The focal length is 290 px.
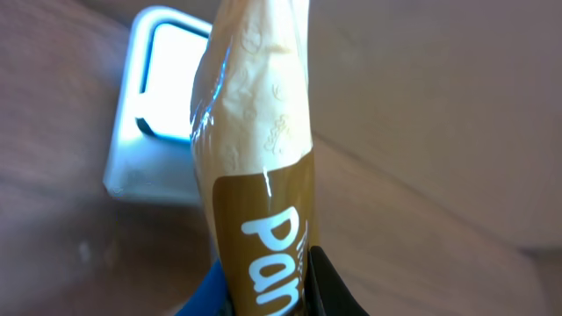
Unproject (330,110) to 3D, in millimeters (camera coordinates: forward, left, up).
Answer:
(348, -64, 57)

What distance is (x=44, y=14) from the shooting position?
230 millimetres

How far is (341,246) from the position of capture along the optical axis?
1.056ft

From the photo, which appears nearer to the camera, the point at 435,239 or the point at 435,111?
the point at 435,111

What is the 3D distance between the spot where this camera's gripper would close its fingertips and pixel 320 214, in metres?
0.234

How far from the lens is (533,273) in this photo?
589mm

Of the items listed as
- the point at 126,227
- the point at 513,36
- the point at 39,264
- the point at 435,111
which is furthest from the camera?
the point at 435,111

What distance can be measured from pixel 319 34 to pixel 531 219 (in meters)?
0.541

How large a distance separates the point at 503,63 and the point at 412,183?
0.230 m

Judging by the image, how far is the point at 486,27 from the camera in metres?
0.234

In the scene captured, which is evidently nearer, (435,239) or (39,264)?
(39,264)

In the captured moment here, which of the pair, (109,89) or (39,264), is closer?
(39,264)

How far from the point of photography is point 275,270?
6.8 centimetres

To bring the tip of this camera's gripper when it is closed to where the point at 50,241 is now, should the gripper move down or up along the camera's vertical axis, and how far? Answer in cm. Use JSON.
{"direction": "down", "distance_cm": 2.0}

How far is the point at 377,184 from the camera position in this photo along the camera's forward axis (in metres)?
0.398

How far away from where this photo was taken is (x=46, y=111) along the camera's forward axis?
0.679ft

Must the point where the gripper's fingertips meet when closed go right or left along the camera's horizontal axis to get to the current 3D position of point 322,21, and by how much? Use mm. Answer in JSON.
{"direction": "right", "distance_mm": 39}

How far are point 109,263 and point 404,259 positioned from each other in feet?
1.122

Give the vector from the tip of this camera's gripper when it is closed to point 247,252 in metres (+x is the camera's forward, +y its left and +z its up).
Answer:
(-0.029, 0.007, 0.013)

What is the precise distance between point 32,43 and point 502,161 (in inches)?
20.97

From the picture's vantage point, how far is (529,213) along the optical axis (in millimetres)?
498

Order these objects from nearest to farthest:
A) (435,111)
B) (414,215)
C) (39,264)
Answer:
1. (39,264)
2. (435,111)
3. (414,215)

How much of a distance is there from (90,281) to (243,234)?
18.2 centimetres

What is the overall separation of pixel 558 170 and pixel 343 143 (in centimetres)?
29.4

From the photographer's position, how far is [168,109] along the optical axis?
7.39 inches

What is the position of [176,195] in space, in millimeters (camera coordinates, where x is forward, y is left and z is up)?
(236, 84, -32)

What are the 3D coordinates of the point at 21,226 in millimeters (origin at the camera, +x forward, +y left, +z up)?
(178, 162, -44)
